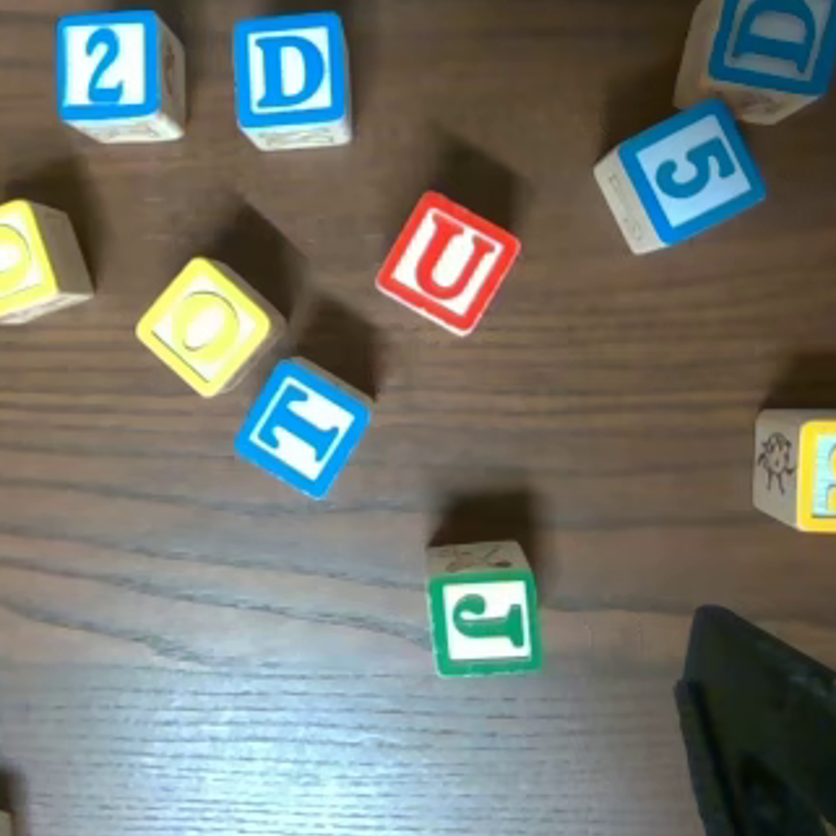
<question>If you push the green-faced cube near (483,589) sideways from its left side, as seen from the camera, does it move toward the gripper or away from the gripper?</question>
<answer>away from the gripper</answer>
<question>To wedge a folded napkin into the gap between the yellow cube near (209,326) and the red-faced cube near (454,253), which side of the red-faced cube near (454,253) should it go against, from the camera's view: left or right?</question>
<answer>left</answer>
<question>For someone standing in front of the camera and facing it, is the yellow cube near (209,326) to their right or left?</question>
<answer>right</answer>
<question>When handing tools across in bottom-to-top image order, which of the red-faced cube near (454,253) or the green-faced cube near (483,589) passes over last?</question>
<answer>the red-faced cube</answer>
